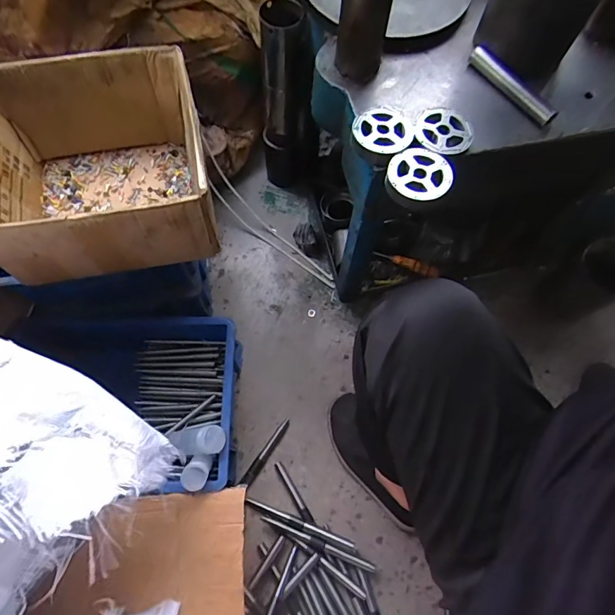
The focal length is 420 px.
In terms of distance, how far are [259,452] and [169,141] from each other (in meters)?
0.605

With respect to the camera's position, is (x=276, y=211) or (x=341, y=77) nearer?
(x=341, y=77)

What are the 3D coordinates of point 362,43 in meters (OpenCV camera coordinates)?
(0.071, -0.341, 0.541)

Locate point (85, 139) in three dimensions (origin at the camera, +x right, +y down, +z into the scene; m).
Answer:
(-0.372, -0.281, 0.700)

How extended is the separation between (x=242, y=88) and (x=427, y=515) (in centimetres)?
94.8

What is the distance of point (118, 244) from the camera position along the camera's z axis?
565 mm

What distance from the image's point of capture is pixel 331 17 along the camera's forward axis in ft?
2.019

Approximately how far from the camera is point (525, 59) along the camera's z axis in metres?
0.671

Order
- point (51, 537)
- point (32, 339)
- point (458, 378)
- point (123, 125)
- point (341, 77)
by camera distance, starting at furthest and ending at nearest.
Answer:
point (32, 339) > point (123, 125) > point (341, 77) > point (51, 537) > point (458, 378)

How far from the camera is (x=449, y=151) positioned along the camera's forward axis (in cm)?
53.0

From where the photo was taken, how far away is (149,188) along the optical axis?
691 millimetres

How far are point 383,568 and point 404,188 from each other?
679 mm

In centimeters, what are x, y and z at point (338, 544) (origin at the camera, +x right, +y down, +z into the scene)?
(5.7, 42.8, 75.7)

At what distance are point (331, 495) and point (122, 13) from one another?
1058 millimetres

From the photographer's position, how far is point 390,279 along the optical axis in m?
0.978

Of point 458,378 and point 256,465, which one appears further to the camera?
point 256,465

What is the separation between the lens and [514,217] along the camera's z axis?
0.881 metres

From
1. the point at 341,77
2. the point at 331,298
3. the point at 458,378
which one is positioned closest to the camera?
the point at 458,378

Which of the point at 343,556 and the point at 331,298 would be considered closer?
the point at 343,556

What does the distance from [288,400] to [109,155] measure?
57.0cm

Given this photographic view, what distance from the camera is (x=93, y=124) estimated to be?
2.237 feet

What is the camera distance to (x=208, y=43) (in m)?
0.861

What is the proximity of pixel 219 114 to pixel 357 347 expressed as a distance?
768 mm
